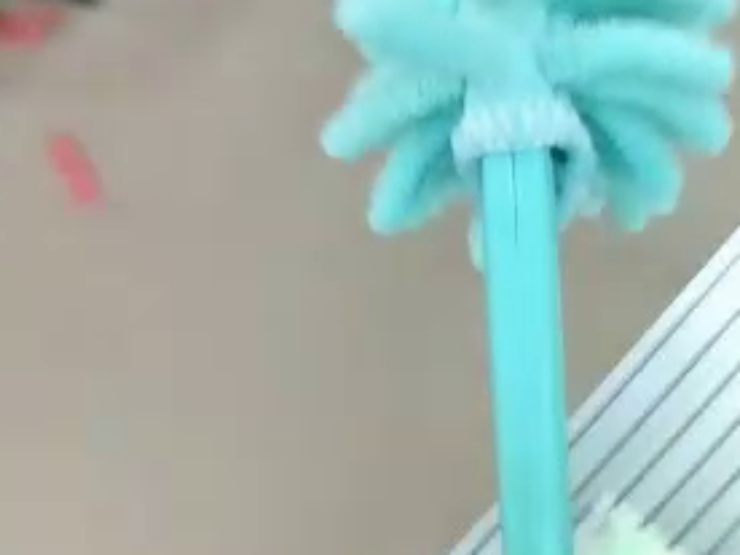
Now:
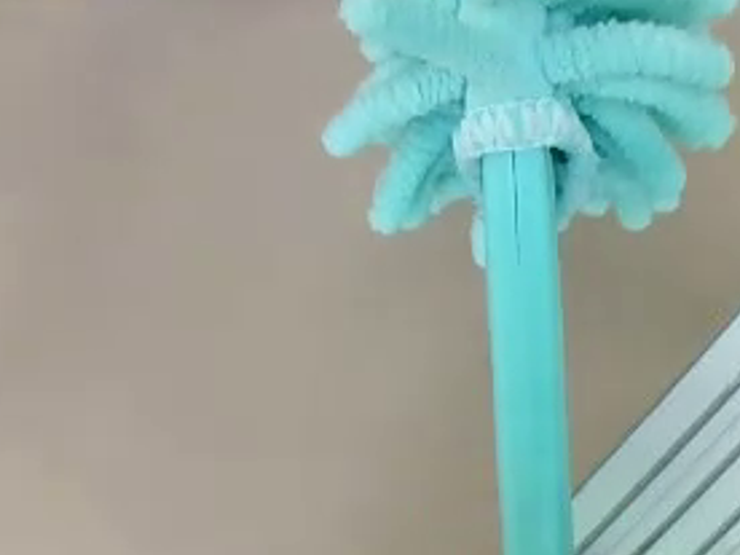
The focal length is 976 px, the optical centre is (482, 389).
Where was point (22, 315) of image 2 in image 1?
[186, 255]
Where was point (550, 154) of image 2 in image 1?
moved
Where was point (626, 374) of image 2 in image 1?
[633, 305]
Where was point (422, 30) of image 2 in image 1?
moved
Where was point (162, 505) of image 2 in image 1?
[281, 408]
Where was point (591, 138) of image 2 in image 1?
moved
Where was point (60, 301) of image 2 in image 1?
[219, 245]
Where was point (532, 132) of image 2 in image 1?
moved
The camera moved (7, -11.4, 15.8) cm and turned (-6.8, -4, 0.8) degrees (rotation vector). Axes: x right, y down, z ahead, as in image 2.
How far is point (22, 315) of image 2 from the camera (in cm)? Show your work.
Match in image 1: (186, 255)
Lens distortion: too large to triangulate
Estimated depth ≈ 41.7 cm
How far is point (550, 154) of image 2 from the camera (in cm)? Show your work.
Match in image 1: it moved, so can't triangulate
Estimated depth ≈ 12.4 cm
